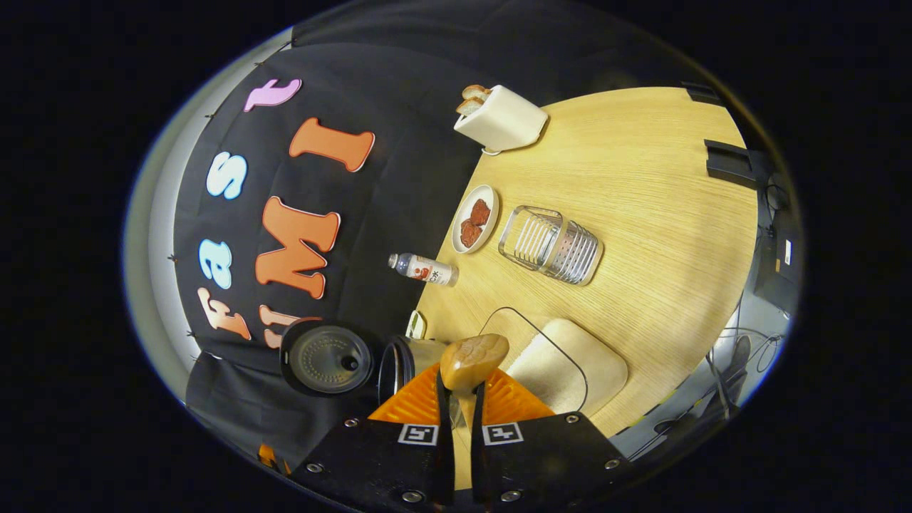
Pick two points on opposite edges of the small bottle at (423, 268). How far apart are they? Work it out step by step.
Physical size ≈ 19.7 cm
Endpoints: (389, 259), (456, 278)
Apparent size = √((456 - 389)² + (278 - 259)²) = 70 px
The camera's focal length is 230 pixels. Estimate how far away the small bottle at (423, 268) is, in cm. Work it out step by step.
Depth = focal length × physical size / apparent size = 230 × 19.7 / 70 = 64.7 cm
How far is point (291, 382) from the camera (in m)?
0.324
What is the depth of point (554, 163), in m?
0.402
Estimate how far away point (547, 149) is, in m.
0.427
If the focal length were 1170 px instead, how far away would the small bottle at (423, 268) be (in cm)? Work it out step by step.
Depth = focal length × physical size / apparent size = 1170 × 19.7 / 70 = 329.3 cm
